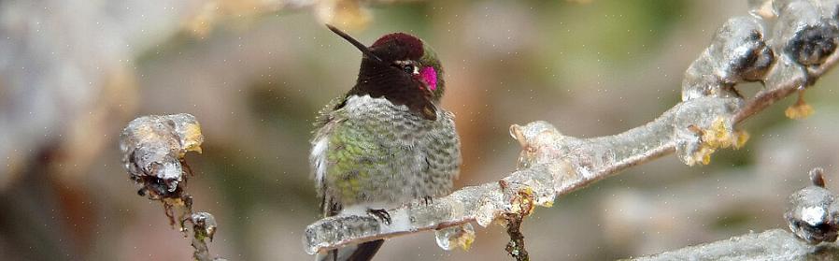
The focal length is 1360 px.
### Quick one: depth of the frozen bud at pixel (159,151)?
27.0 cm

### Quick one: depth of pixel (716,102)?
30.6 cm

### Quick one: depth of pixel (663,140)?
31.1 cm

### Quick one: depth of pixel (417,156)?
38.5 cm

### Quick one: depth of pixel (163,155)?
27.0 cm

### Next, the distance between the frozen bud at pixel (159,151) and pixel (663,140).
11.5 cm

